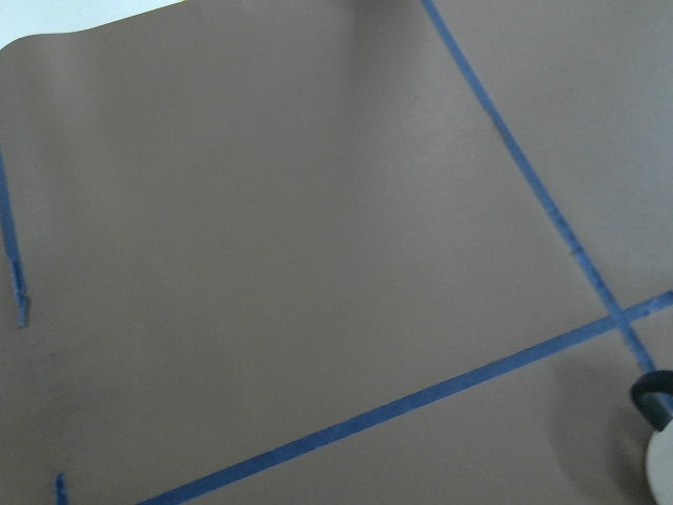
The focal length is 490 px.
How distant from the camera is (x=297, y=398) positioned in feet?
1.096

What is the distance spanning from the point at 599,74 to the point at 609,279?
185 millimetres

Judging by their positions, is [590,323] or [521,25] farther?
[521,25]

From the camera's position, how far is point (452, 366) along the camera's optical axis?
0.340 metres

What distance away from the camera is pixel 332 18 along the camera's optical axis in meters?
0.442

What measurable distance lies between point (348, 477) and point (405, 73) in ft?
1.059

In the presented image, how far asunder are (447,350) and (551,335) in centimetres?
7.5

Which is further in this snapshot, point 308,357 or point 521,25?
point 521,25

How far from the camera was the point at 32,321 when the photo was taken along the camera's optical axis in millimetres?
353

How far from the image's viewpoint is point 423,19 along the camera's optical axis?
0.441 meters

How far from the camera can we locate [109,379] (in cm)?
33.9

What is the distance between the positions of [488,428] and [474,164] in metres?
0.200

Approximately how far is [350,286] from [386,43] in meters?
0.225

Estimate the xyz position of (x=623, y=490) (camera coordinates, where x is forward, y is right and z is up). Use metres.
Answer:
(0.313, 0.184, -0.152)

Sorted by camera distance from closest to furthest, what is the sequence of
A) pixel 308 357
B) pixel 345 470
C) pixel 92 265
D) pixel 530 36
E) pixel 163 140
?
pixel 345 470 → pixel 308 357 → pixel 92 265 → pixel 163 140 → pixel 530 36

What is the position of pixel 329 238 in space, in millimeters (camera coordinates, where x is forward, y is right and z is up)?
(372, -6, 13)

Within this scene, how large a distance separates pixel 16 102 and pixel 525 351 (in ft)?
1.501

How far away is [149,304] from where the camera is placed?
0.357 m

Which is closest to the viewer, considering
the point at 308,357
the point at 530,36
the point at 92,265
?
the point at 308,357

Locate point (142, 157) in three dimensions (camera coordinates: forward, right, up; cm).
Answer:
(39.7, -15.8, 8.0)

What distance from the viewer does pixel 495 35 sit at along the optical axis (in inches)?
17.09

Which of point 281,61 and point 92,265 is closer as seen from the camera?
point 92,265

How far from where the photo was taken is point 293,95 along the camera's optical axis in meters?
0.415
